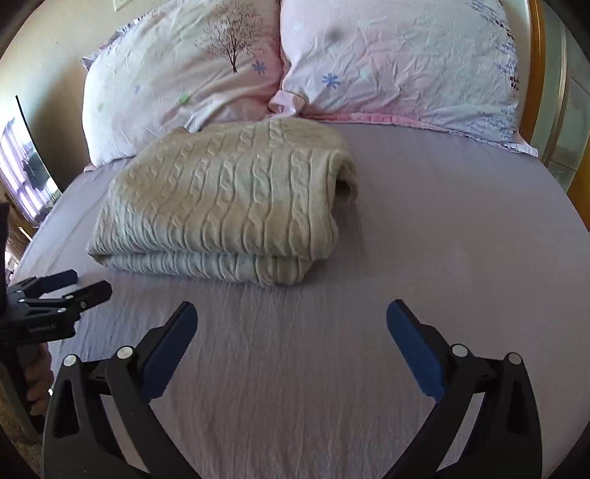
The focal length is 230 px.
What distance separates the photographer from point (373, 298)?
0.14 metres

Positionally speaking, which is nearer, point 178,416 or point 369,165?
point 178,416

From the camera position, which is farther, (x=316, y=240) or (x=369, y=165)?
(x=369, y=165)

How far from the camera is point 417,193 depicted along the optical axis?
0.651ft

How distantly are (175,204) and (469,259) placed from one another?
0.23 metres

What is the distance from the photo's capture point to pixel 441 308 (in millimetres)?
126

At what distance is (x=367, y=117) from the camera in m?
0.31

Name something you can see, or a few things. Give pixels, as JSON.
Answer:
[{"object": "window", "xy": [23, 175]}]

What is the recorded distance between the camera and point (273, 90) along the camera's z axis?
0.33 meters

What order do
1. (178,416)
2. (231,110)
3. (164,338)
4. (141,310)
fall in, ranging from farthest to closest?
1. (231,110)
2. (141,310)
3. (178,416)
4. (164,338)

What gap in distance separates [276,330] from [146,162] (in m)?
0.21

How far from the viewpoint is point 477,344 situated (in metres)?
0.10

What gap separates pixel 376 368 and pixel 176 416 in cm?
12.6

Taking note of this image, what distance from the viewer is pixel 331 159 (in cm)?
13.4

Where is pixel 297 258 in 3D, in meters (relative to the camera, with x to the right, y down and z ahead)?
(0.002, 0.011, 0.140)

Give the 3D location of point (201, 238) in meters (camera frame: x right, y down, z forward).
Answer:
(-0.058, -0.001, 0.135)

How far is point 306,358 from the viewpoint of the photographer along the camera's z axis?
4.73 inches

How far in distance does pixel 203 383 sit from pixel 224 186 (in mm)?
135
